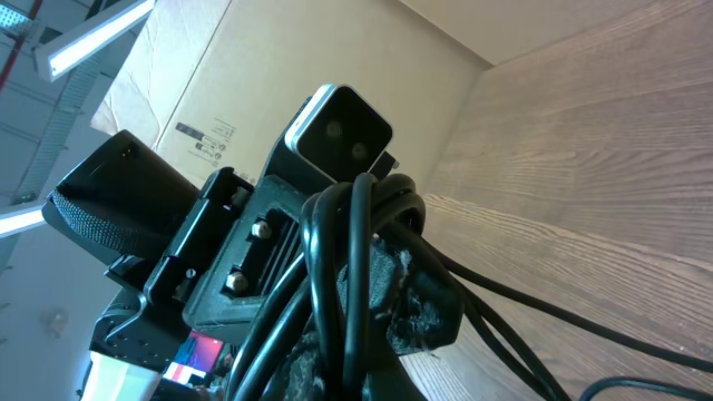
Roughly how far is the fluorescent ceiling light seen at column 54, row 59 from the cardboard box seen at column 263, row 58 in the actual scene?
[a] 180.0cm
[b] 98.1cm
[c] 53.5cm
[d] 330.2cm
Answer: [a]
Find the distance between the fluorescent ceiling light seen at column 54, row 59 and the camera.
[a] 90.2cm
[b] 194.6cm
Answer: [b]
